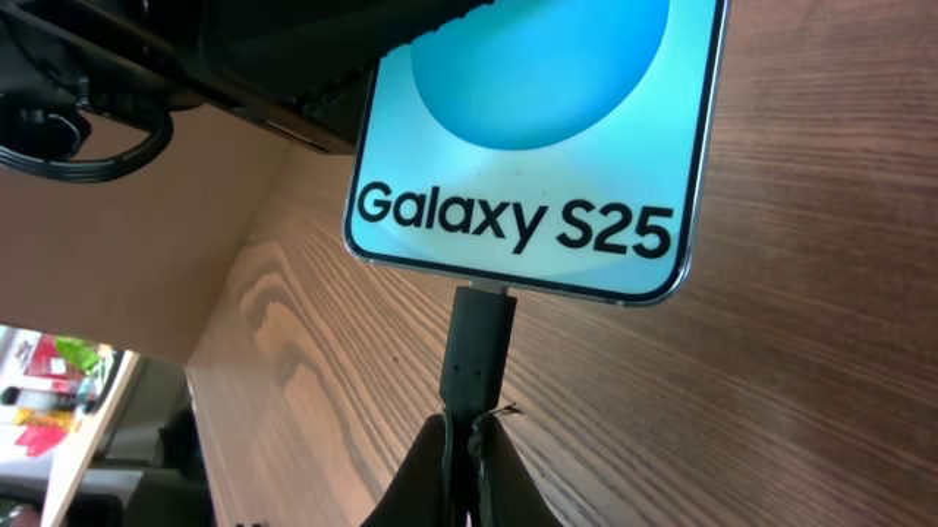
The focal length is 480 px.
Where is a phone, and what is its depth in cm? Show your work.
Pixel: (535, 131)
Opposite edges: (367, 105), (704, 157)
Span in pixels = √((704 - 367)² + (157 - 105)²) = 341 px
True span ≈ 6.7 cm
Distance from the camera = focal length × true span / span in pixels = 480 × 6.7 / 341 = 9.4 cm
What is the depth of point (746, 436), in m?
0.161
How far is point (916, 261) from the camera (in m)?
0.144
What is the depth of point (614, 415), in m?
0.197
